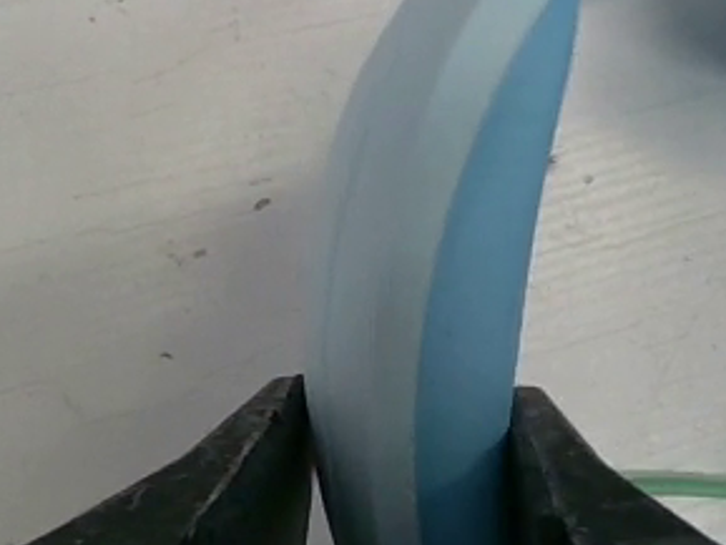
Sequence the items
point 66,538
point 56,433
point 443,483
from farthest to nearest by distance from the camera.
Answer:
point 56,433 > point 443,483 > point 66,538

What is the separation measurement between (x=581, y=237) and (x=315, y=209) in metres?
0.053

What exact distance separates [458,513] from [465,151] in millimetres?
43

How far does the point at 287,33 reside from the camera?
0.192m

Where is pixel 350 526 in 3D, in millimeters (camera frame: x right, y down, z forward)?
(-1, 32, 126)

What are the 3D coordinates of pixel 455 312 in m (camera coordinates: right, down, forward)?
(0.011, 0.005, 0.115)

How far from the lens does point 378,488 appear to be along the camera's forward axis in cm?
11.6

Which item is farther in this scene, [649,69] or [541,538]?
[649,69]

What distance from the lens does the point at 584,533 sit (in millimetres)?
87

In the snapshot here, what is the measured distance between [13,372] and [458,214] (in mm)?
110

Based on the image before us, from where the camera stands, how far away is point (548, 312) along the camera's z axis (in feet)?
0.641

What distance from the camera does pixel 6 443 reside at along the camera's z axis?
0.619 ft

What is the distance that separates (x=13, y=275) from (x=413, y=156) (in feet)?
0.343

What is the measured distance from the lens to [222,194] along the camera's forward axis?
19.1 centimetres

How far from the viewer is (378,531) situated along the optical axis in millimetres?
117

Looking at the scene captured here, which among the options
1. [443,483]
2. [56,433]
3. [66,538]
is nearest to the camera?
[66,538]

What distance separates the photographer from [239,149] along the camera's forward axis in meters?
0.192

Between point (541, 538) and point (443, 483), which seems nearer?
point (541, 538)

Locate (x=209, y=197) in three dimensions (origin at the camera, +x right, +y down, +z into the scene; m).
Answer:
(-0.029, -0.014, 0.191)

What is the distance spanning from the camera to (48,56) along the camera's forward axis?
189 millimetres

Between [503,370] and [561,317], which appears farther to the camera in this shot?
[561,317]

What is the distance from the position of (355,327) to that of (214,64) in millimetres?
88
